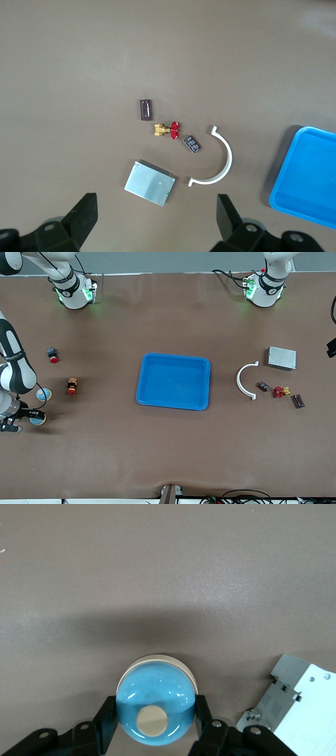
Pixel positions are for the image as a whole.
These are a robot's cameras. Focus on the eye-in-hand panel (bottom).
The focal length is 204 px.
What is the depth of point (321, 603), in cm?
15.6
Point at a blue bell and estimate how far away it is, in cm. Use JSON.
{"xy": [155, 706], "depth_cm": 12.6}
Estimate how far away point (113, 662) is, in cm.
17.0
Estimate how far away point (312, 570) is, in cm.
15.5
